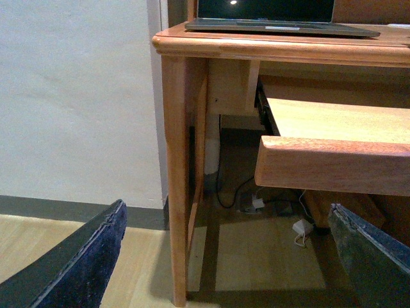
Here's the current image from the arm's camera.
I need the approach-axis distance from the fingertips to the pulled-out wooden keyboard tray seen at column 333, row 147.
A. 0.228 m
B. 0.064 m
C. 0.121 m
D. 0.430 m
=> C. 0.121 m
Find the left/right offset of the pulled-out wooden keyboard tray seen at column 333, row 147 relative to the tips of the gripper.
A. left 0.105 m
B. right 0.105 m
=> B. right 0.105 m
